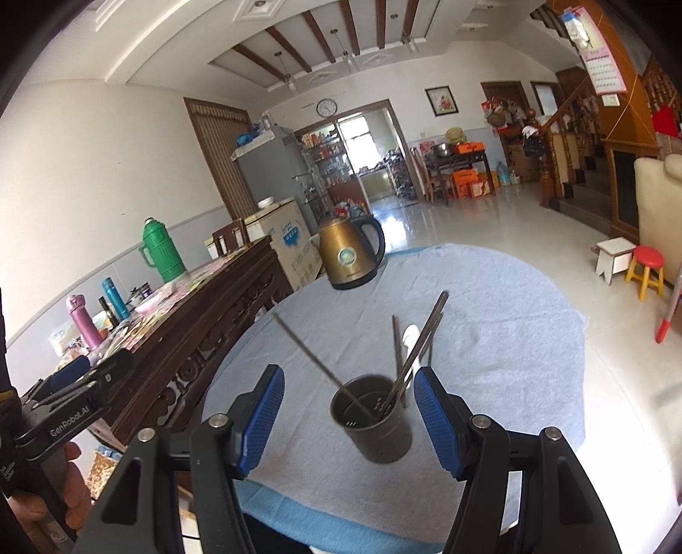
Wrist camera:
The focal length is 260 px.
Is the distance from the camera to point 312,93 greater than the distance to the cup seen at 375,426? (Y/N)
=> Y
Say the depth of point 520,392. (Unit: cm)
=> About 29 centimetres
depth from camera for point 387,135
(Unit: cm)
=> About 409 centimetres
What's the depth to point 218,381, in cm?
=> About 60 centimetres
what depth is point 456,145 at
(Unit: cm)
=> About 324 centimetres
